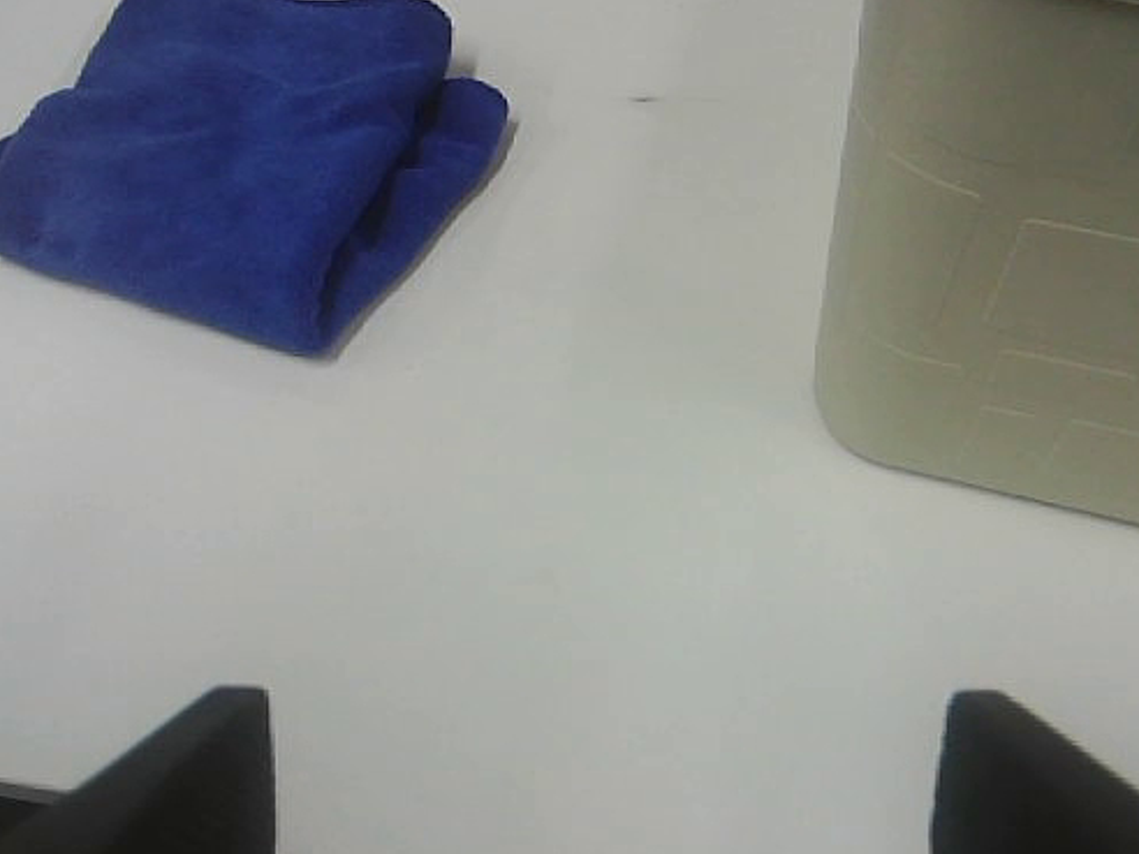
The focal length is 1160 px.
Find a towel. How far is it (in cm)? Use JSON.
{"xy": [255, 151], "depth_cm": 44.6}
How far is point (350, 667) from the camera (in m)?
0.348
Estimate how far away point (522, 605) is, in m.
0.360
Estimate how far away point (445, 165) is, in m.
0.455
